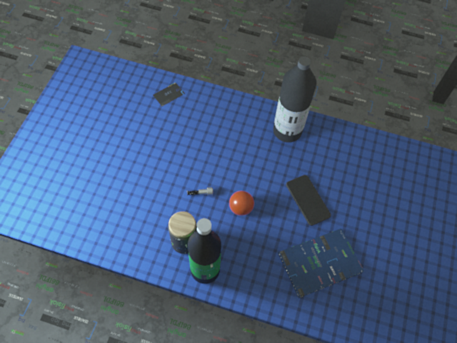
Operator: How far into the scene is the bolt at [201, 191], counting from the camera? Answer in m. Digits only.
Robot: 1.40
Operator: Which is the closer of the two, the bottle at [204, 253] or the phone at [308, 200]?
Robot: bottle
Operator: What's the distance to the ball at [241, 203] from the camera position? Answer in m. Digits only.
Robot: 1.33
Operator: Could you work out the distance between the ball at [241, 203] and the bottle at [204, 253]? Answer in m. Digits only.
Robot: 0.25
